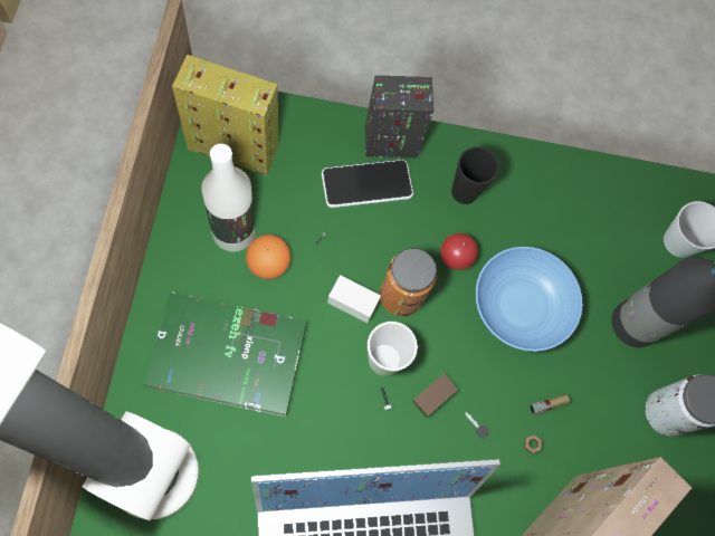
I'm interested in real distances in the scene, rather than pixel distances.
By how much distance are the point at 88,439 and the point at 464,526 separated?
24.91 inches

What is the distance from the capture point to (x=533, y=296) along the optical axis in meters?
1.410

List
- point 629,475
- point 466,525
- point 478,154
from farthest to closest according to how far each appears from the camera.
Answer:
point 478,154
point 466,525
point 629,475

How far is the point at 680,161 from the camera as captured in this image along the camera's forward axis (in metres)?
2.526

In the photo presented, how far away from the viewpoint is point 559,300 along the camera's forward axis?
140.0 centimetres

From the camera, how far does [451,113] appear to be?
2510mm

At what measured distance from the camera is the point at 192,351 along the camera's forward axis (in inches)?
51.00

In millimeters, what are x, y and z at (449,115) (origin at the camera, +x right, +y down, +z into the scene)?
(292, -482, 2506)

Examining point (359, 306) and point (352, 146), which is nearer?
point (359, 306)

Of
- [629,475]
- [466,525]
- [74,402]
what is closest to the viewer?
[74,402]

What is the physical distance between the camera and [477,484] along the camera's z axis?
119.6 centimetres

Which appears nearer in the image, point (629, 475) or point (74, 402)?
point (74, 402)

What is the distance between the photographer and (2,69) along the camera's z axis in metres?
2.421

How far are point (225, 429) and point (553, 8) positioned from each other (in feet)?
6.551

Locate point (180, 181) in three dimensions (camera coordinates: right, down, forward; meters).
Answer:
(-0.319, -0.156, 1.426)

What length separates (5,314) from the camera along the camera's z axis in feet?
7.154

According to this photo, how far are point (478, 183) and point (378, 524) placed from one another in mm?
585

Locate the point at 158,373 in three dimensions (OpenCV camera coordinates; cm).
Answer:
(-32.2, 17.0, 127.9)

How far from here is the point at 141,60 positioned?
2.473 metres

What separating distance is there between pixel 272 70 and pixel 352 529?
5.406ft

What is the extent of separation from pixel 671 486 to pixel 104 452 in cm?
70.8

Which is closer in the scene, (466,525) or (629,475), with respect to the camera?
(629,475)

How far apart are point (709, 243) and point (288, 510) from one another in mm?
873
